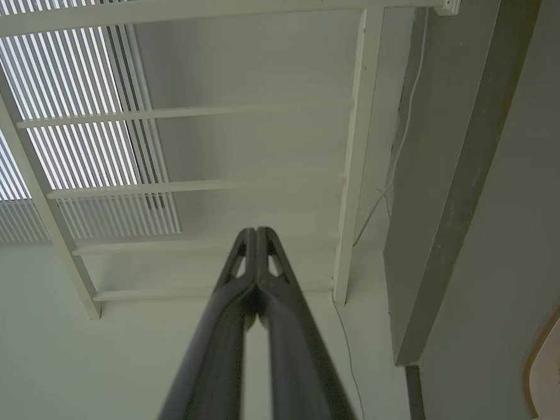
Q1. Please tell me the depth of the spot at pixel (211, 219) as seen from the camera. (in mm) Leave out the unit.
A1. 1126

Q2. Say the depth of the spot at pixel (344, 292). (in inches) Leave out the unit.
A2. 41.5

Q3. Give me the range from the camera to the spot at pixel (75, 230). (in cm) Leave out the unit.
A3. 101.3

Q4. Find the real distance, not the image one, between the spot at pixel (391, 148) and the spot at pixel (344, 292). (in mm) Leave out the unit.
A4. 495

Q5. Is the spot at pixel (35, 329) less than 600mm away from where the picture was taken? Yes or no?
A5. No

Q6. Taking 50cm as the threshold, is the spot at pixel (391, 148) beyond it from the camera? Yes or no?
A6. Yes

